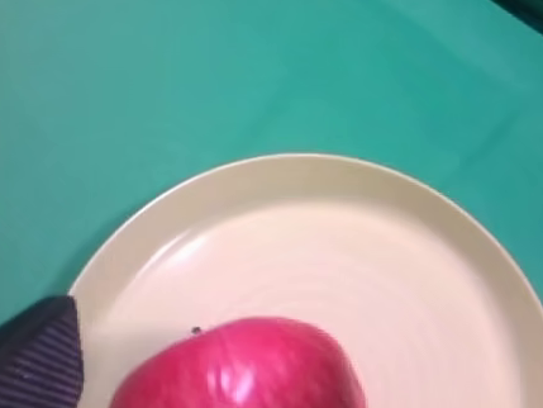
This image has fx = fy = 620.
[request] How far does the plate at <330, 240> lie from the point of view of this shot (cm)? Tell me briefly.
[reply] I'd estimate 24 cm.
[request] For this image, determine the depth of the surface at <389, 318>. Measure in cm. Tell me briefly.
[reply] 22 cm from the camera.
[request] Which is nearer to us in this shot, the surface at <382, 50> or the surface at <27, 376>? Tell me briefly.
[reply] That's the surface at <27, 376>.
